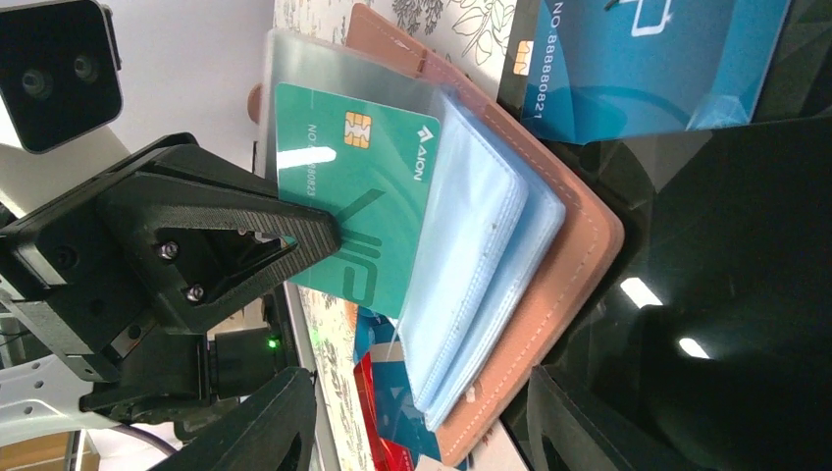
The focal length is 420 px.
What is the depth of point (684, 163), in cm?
7.5
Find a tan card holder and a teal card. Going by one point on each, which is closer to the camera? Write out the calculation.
Tan card holder: pixel (585, 249), depth ≈ 9.0 cm
Teal card: pixel (368, 141), depth ≈ 13.4 cm
Depths: 9.0 < 13.4
Closer: tan card holder
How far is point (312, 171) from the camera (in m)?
0.146
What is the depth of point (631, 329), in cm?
8.6
